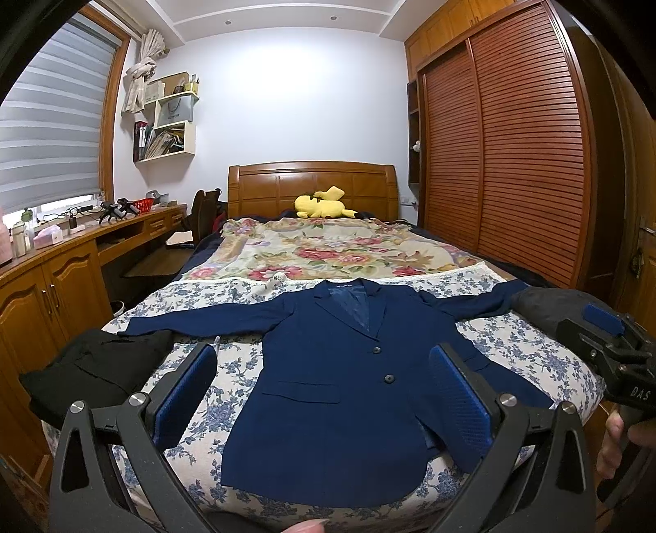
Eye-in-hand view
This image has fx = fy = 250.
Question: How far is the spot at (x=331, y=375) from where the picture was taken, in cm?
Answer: 41.3 centimetres

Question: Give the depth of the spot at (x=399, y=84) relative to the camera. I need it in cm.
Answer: 166.1 centimetres

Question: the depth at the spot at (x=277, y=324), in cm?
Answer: 56.2 centimetres

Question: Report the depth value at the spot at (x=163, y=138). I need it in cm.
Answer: 135.8 centimetres

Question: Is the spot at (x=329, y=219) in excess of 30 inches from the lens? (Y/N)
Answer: Y

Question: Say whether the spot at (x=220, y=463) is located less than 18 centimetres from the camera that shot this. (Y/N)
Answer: N

